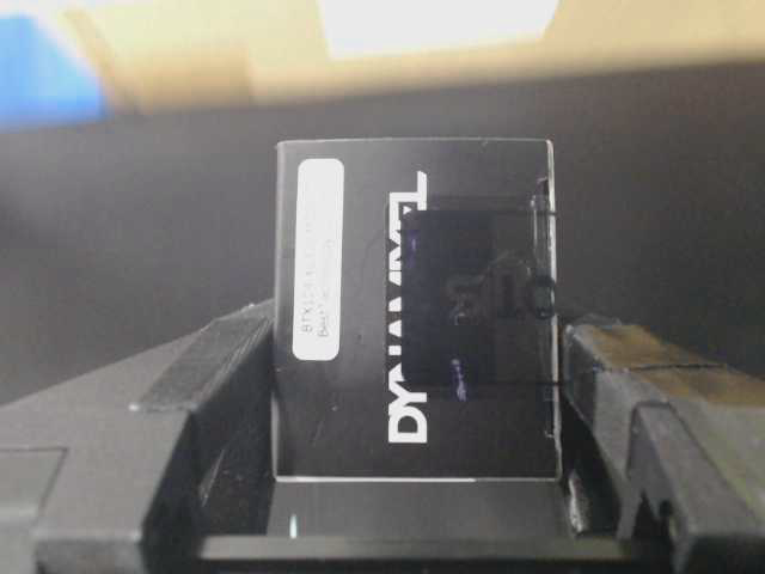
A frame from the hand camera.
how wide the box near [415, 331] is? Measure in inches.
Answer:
1.8 in
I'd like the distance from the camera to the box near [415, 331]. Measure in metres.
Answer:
0.129 m
